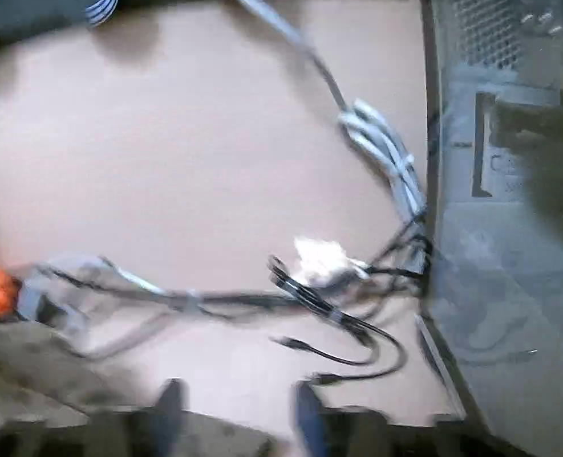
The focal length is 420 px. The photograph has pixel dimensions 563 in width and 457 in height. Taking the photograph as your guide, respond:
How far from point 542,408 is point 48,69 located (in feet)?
1.527

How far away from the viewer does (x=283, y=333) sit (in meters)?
0.372

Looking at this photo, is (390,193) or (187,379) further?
(390,193)

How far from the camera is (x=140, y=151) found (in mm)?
379

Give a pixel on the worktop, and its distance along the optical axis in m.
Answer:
[175,145], 0.378 m

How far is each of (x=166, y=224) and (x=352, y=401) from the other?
0.237 m

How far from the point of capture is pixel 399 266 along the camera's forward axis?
38.6cm

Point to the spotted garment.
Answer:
(15,395)

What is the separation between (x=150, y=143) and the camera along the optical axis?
0.377 m

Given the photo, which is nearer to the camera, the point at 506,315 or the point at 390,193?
the point at 506,315

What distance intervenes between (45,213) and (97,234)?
6.2 cm

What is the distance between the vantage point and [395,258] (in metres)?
0.389

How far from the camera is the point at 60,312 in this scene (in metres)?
0.396

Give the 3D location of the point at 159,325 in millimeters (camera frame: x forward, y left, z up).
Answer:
(394, 117, -92)

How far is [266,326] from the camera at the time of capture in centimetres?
38.3

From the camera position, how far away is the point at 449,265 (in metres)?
0.319

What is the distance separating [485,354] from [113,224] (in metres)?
0.348

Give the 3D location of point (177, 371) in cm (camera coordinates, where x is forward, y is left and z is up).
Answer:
(33.0, 8.5, -11.6)
